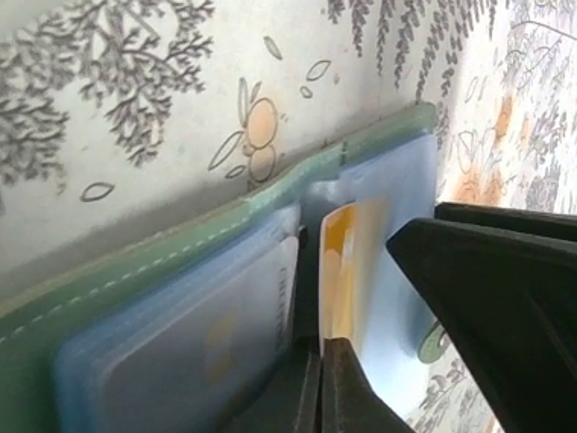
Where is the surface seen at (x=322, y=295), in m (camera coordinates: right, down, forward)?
(0.008, 0.019, 0.152)

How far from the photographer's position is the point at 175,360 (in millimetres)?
108

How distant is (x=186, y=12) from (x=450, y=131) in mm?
137

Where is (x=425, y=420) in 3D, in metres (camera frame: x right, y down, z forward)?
(0.062, 0.091, 0.283)

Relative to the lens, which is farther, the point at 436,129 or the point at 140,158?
the point at 436,129

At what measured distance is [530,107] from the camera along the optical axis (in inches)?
12.46

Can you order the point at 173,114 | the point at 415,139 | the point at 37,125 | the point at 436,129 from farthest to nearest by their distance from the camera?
the point at 436,129 → the point at 415,139 → the point at 173,114 → the point at 37,125

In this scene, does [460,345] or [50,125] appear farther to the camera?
[460,345]

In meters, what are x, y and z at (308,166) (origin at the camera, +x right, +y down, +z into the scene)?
(0.005, -0.011, 0.142)

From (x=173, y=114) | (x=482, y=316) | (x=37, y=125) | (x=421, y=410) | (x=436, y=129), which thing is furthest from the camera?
(x=421, y=410)

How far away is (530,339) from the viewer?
159 mm

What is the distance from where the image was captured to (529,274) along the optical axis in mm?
156

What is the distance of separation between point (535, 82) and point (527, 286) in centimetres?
18.7

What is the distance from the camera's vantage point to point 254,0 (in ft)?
0.383

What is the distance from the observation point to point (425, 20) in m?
0.183

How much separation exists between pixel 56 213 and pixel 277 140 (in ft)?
0.175

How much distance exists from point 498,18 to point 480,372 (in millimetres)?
139

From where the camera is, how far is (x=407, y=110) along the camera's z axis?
0.606 ft

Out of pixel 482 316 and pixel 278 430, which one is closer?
pixel 278 430

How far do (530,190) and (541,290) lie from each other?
226 mm

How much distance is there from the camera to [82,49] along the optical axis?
0.290 feet

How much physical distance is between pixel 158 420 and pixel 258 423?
0.070 feet

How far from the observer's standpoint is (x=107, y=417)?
94mm
